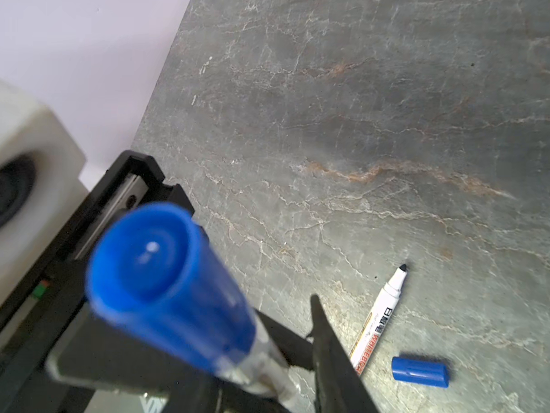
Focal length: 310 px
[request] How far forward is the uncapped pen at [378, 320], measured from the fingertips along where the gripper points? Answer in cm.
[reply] Around 9.3 centimeters to go.
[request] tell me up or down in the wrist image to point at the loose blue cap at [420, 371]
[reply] Down in the wrist-cam view.
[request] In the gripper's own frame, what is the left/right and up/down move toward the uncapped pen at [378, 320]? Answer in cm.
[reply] Go 8.4 centimeters to the right and 11.5 centimeters down.
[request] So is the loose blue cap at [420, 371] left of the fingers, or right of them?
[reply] Confirmed: right.
